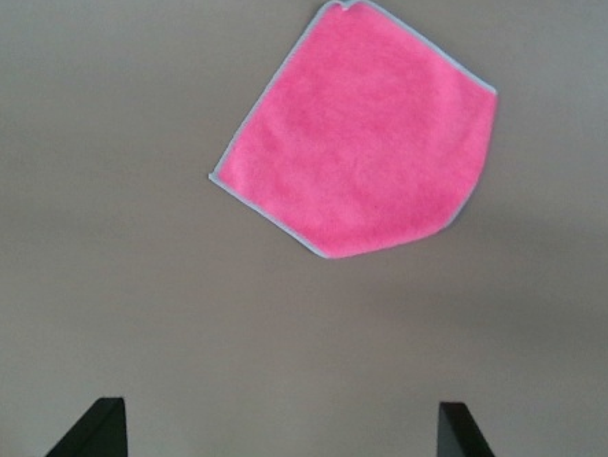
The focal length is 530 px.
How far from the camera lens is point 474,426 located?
0.132m

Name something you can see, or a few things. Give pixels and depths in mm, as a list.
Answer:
- towel (358, 133): 542 mm

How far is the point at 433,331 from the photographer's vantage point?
0.609 metres

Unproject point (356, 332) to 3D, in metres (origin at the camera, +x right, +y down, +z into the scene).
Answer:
(0.060, 0.120, 0.613)

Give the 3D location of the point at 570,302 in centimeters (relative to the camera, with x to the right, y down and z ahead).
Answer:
(30.2, 8.4, 59.1)

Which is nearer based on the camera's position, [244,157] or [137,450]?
[244,157]

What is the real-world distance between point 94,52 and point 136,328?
305 millimetres

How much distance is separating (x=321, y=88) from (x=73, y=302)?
1.213 ft

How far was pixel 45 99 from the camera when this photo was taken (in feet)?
1.786

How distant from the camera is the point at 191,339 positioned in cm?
62.3

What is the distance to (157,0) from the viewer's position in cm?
51.1

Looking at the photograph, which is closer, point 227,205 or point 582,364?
point 227,205

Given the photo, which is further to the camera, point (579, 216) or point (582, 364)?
point (582, 364)

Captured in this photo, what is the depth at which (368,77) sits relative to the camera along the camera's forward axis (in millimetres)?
524

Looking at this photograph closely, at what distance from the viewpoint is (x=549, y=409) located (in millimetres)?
635

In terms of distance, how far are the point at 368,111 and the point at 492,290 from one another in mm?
244

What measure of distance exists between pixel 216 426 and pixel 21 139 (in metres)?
0.398

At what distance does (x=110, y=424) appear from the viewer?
142 millimetres
